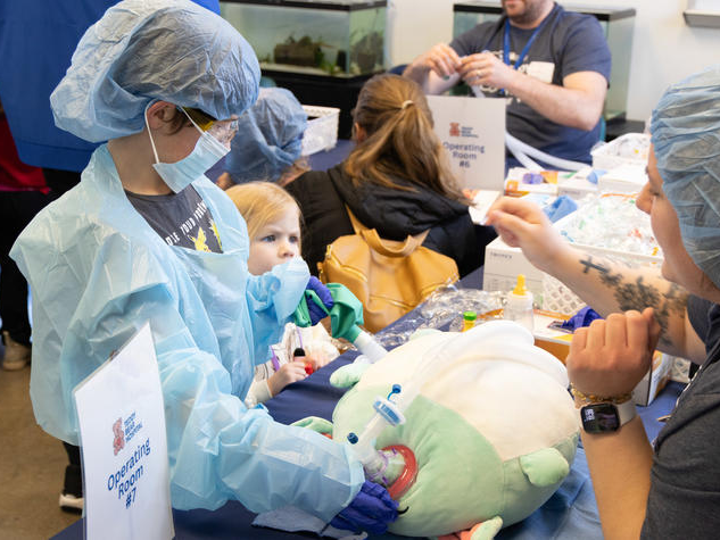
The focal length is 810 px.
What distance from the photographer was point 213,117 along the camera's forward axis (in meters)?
1.31

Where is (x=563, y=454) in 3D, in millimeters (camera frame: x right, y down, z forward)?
(313, 283, 1254)

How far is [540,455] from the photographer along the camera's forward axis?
1193 mm

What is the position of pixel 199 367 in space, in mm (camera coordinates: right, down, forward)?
(-221, 135, 1123)

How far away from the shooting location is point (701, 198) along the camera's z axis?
0.91m

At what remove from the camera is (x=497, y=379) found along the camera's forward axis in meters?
1.25

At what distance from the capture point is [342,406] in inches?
52.6

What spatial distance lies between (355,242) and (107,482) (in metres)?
1.56

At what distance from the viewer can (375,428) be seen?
46.8 inches

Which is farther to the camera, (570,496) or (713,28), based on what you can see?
(713,28)

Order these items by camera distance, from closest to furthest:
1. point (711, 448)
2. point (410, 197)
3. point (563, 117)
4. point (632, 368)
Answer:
1. point (711, 448)
2. point (632, 368)
3. point (410, 197)
4. point (563, 117)

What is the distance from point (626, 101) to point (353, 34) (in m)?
1.63

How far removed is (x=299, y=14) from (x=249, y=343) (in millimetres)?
3659

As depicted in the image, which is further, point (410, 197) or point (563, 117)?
point (563, 117)

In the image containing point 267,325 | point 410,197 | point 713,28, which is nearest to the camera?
point 267,325

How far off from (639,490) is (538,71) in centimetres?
277

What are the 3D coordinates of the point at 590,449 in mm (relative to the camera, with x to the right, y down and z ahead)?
(310, 242, 1096)

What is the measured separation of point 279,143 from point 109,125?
64.6 inches

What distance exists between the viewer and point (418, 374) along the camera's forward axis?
1.23 meters

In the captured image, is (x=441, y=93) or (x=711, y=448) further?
(x=441, y=93)

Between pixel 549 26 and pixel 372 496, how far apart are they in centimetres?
292

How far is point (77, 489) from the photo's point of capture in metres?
2.31

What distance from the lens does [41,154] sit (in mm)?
2225
